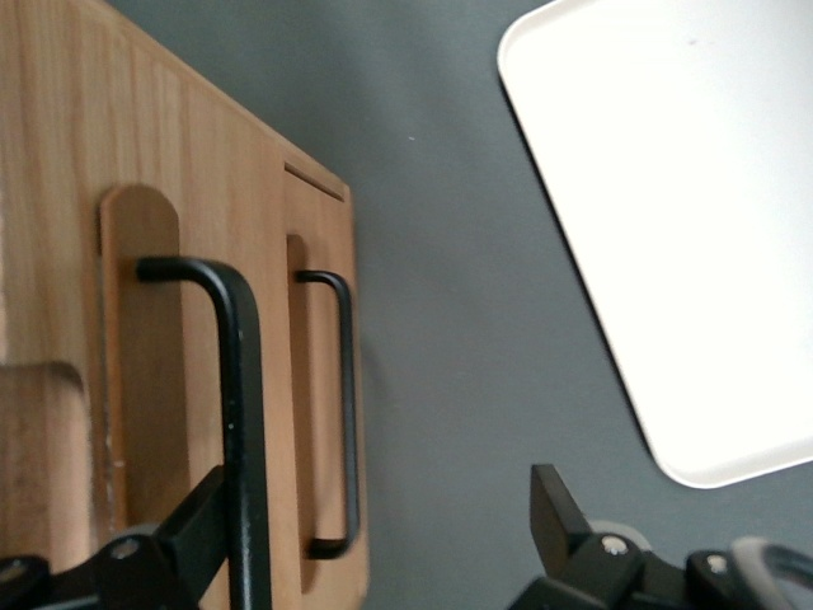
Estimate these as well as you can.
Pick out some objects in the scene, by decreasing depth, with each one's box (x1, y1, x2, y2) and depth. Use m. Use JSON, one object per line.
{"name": "white tray", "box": [498, 0, 813, 488], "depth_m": 0.355}
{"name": "wooden box with handles", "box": [0, 0, 368, 610], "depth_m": 0.149}

